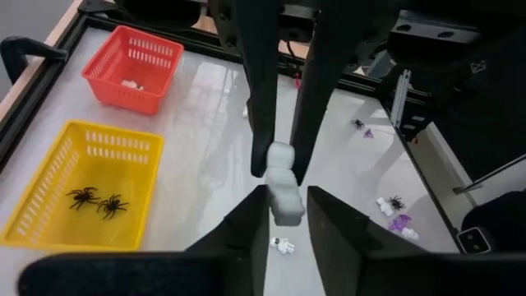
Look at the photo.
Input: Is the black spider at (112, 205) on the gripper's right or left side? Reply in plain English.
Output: The answer is left.
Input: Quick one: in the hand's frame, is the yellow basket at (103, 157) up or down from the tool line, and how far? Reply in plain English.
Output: The gripper should go 2.9 inches down.
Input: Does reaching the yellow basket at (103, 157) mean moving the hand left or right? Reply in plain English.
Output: Left for the yellow basket at (103, 157).
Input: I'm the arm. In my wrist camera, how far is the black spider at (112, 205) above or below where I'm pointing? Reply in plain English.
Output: 4.7 inches down relative to the gripper axis.
